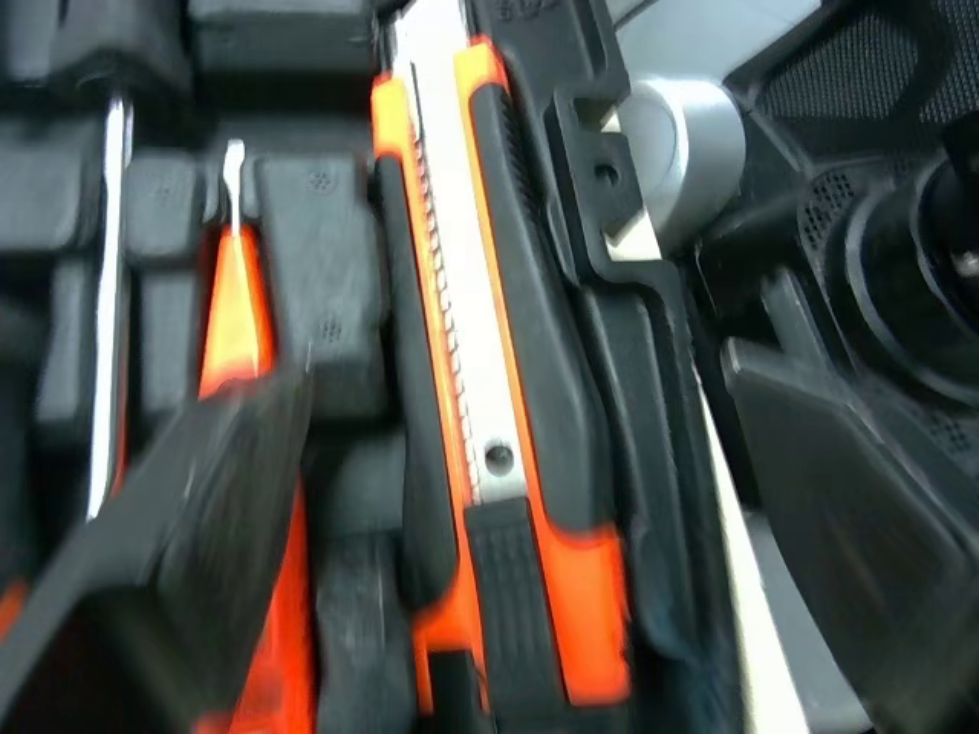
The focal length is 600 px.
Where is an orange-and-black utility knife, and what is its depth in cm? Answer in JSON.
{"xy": [511, 539], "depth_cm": 10.0}
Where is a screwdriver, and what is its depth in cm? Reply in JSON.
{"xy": [277, 704], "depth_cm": 9.1}
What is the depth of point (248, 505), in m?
0.072
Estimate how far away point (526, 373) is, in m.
0.108
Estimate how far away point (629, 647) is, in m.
0.096
